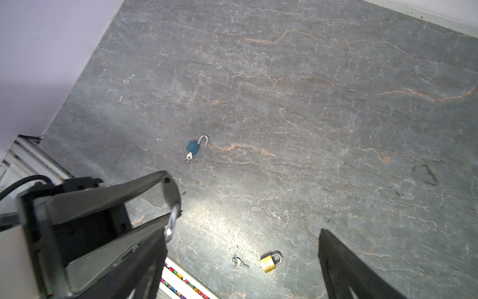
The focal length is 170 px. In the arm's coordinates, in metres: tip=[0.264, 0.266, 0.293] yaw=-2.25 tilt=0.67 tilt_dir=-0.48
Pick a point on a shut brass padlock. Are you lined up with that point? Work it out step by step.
Shut brass padlock: pixel (270, 262)
Where the gripper would land if lowered straight down: (259, 193)
Error right in the image ≈ 0.019 m
Error up in the image ≈ -0.126 m
Image right, in the arm's axes = (cos(yaw), sin(yaw)) = (cos(-2.25), sin(-2.25)) = (-0.628, -0.778)
Image up, in the arm's axes = (-sin(yaw), cos(yaw)) = (0.778, -0.628)
Move = error right · image right + error up · image up = 0.019 · (-0.628, -0.778) + (-0.126) · (0.778, -0.628) = (-0.110, 0.064) m
New position = tip + move = (0.264, 0.266) + (-0.110, 0.064) = (0.154, 0.330) m
Length of the move = √((-0.110)² + 0.064²) = 0.127 m
Lined up (within 0.02 m)? 0.127 ≥ 0.02, so no
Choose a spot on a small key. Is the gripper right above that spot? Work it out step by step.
Small key: pixel (239, 262)
Where the gripper would land if lowered straight down: (259, 193)
Error right in the image ≈ -0.047 m
Error up in the image ≈ -0.133 m
Image right, in the arm's axes = (cos(yaw), sin(yaw)) = (cos(-2.25), sin(-2.25)) = (-0.628, -0.778)
Image up, in the arm's axes = (-sin(yaw), cos(yaw)) = (0.778, -0.628)
Move = error right · image right + error up · image up = -0.047 · (-0.628, -0.778) + (-0.133) · (0.778, -0.628) = (-0.074, 0.120) m
New position = tip + move = (0.264, 0.266) + (-0.074, 0.120) = (0.190, 0.386) m
Length of the move = √((-0.074)² + 0.120²) = 0.141 m
Lined up (within 0.02 m)? 0.141 ≥ 0.02, so no
